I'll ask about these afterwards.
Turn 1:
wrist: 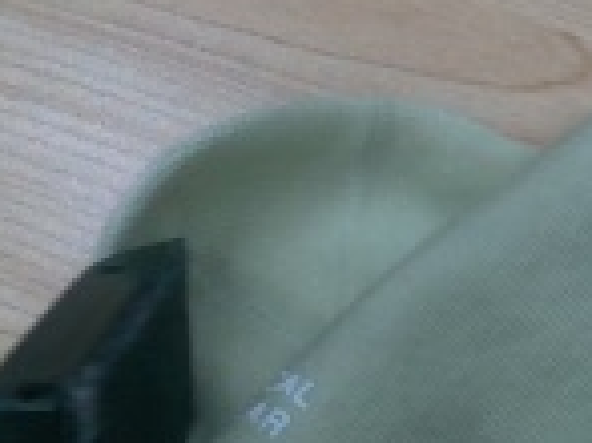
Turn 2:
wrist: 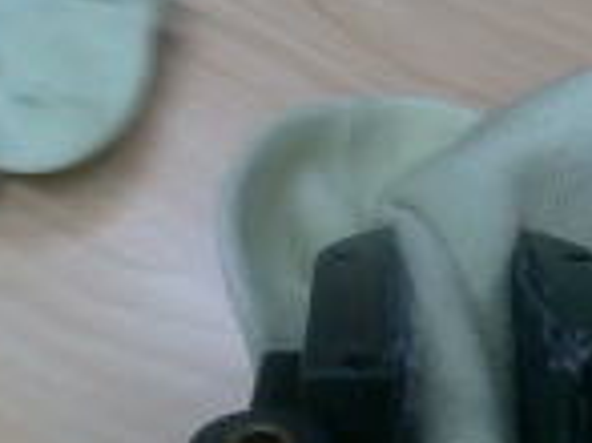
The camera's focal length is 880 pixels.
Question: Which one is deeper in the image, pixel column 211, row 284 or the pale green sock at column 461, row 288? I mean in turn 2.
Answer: pixel column 211, row 284

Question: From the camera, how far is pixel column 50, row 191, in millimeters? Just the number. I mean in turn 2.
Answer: 214

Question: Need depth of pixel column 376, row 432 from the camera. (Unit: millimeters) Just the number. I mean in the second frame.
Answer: 76

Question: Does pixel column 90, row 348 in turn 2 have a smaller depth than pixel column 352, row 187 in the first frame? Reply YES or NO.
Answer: NO.

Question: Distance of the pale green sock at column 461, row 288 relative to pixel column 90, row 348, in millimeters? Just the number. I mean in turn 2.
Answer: 107

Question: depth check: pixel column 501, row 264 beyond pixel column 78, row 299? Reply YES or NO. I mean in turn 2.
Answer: NO.

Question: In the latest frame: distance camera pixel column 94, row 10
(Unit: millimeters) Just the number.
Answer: 223

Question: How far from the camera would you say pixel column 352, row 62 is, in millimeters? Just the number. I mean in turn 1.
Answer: 134

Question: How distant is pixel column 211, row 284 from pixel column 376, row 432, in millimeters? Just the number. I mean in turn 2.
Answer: 123

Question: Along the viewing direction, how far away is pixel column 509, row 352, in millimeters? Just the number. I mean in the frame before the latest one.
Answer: 84

